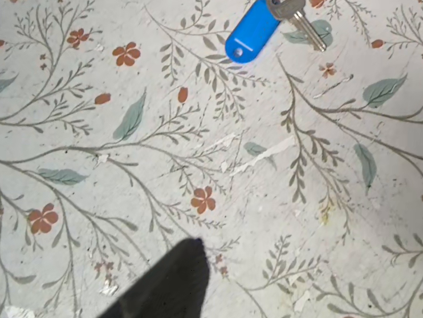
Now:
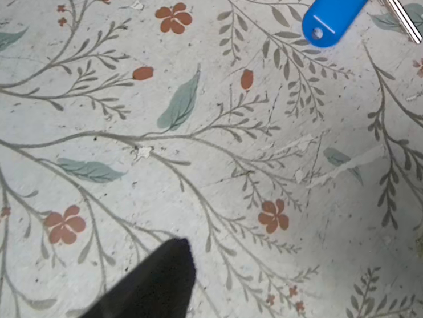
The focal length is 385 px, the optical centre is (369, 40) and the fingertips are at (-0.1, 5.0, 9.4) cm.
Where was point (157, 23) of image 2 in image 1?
[114, 59]
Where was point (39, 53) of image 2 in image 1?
[26, 92]
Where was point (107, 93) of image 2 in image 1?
[75, 116]
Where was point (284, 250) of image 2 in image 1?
[211, 226]
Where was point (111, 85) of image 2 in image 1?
[78, 110]
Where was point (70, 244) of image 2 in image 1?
[47, 232]
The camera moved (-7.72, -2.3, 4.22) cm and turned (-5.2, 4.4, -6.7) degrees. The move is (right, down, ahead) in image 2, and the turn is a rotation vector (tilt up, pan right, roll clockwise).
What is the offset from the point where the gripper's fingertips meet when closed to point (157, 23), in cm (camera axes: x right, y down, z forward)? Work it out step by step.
Match in image 1: (114, 59)
Lens distortion: small
With the camera's turn undone = (114, 59) rotated by (5.2, -4.4, 6.7) degrees = (70, -9)
Disparity in x = 70 - 157 = -87 px
Pixels from centre = 70 - 369 = -299 px
Depth = (focal length * move right - pixels from centre * move ahead) / disparity = (385 * (-7.72) - (-299) * 4.22) / (-87) = (-2972.2 - (-1261.78)) / (-87) = -1710.42 / (-87) = 19.7 cm
Right of the camera = (x - centre x) * depth / focal length = (157 - 369) * 19.7 / 385 = -10.8 cm
Down from the camera = (y - centre y) * depth / focal length = (23 - 40) * 19.7 / 385 = -0.9 cm
From the fingertips = (right, down, depth) - fingertips = (-10.8, -0.9, 19.7) - (-0.1, 5.0, 9.4) = (-10.7, -5.9, 10.3) cm
Is that point where the fingertips would close? no
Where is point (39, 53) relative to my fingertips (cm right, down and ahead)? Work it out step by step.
Match in image 1: (26, 92)
Lens distortion: small
With the camera's turn undone = (26, 92) rotated by (5.2, -4.4, 6.7) degrees = (-32, 14)
Disparity in x = -32 - 39 = -71 px
Pixels from centre = -32 - 369 = -401 px
Depth = (focal length * move right - pixels from centre * move ahead) / disparity = (385 * (-7.72) - (-401) * 4.22) / (-71) = (-2972.2 - (-1692.22)) / (-71) = -1279.98 / (-71) = 18.0 cm
Right of the camera = (x - centre x) * depth / focal length = (39 - 369) * 18.0 / 385 = -15.4 cm
Down from the camera = (y - centre y) * depth / focal length = (53 - 40) * 18.0 / 385 = 0.6 cm
From the fingertips = (right, down, depth) - fingertips = (-15.4, 0.6, 18.0) - (-0.1, 5.0, 9.4) = (-15.3, -4.4, 8.6) cm
Is that point where the fingertips would close? no
